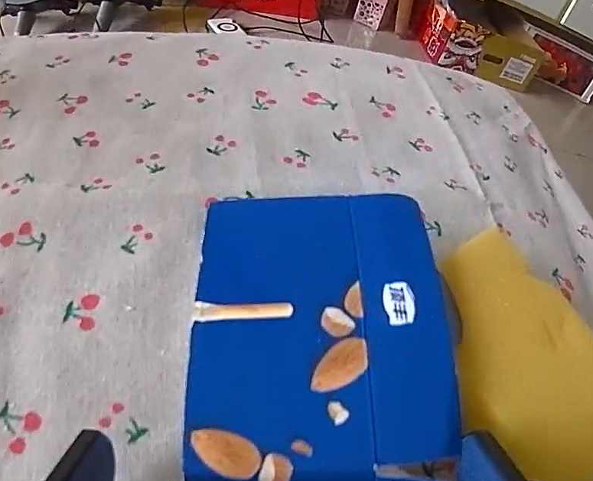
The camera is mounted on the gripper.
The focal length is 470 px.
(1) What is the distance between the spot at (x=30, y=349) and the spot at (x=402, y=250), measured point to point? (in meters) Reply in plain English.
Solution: Approximately 0.118 metres.
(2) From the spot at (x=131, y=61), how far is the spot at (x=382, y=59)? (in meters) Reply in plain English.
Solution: Roughly 0.149 metres in a straight line.
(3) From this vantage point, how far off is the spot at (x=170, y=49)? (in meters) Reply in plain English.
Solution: It's 0.240 metres away.
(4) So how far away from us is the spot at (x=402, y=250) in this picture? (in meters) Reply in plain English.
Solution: The spot at (x=402, y=250) sits about 0.138 metres away.
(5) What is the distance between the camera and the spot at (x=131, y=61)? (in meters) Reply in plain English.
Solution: The camera is 0.227 metres from the spot at (x=131, y=61).
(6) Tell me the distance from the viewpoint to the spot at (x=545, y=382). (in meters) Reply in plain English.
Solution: That's 0.124 metres.
